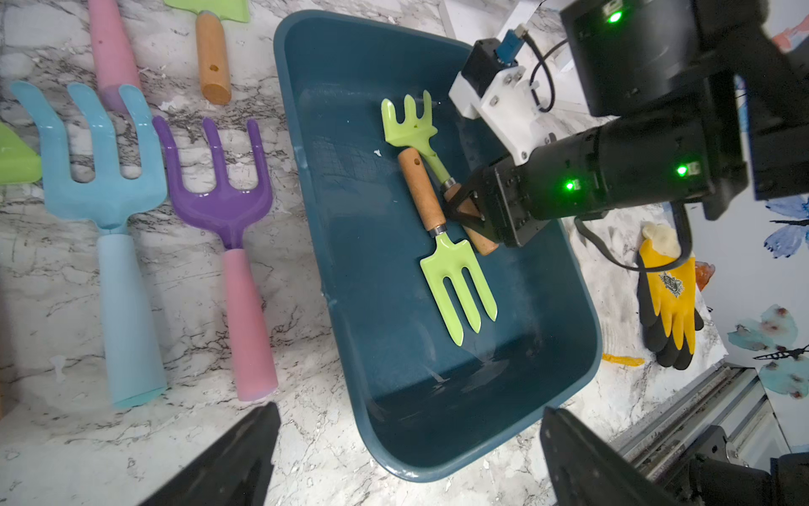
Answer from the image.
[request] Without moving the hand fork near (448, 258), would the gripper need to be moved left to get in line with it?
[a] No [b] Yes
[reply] a
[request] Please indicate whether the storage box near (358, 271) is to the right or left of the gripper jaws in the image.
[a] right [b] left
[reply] b
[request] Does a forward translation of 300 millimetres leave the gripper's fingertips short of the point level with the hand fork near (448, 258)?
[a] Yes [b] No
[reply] b
